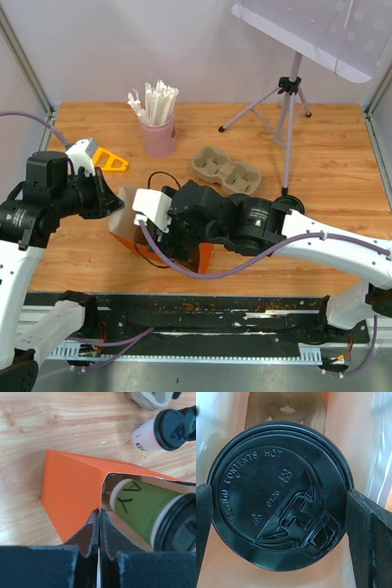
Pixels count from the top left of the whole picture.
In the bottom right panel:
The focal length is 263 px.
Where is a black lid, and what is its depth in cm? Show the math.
Location: (277, 488)
Edges: (266, 569), (290, 422)
Apparent size = √((290 - 266)² + (569 - 422)²) = 149 px
Real size ≈ 8.3 cm
Distance from the camera = focal length × real size / apparent size = 263 × 8.3 / 149 = 14.7 cm
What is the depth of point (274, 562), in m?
0.147
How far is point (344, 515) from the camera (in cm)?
14.1
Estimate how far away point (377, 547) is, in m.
0.090
